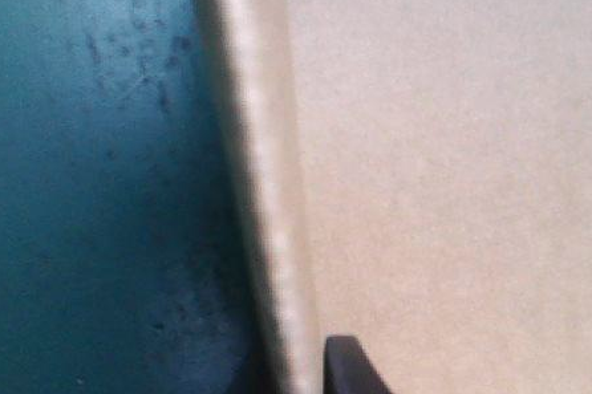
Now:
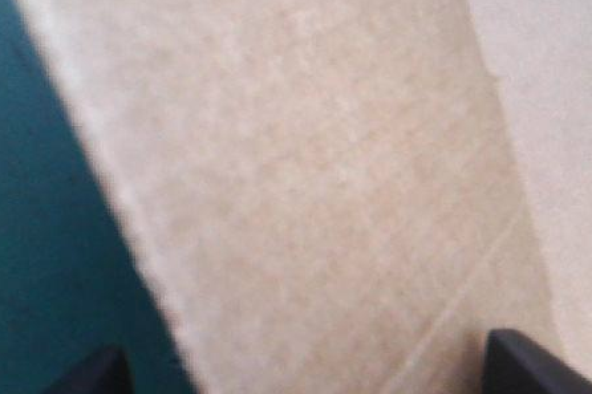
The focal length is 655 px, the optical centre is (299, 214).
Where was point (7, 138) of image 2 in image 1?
[52, 109]
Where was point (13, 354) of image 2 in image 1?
[10, 295]
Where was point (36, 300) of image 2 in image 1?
[42, 251]
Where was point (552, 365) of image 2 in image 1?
on the gripper
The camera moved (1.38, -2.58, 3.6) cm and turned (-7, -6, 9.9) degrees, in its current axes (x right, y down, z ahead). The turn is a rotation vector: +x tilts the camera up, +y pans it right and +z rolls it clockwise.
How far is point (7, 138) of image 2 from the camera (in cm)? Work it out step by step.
In image 1: (52, 109)
Lens distortion: small
Without the rotation = (52, 109) rotated by (7, 6, -9.9) degrees = (102, 69)
Shift in x = 102 − 7 = 95 px
Pixels from centre = 102 − 299 = -197 px
Depth = (focal length × move right − pixels from centre × move ahead) / shift = (655 × 1.38 − (-197) × 3.6) / 95 = (903.9 − (-709.2)) / 95 = 1613.1 / 95 = 17.0 cm
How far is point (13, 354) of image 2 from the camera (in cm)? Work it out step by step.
In image 1: (10, 295)
Lens distortion: small
Without the rotation = (10, 295) rotated by (7, 6, -9.9) degrees = (101, 254)
Shift in y = 254 − 354 = -100 px
Pixels from centre = 254 − 214 = 40 px
Depth = (focal length × move down − pixels from centre × move ahead) / shift = (655 × (-2.58) − 40 × 3.6) / (-100) = (-1689.9 − 144) / (-100) = -1833.9 / (-100) = 18.3 cm
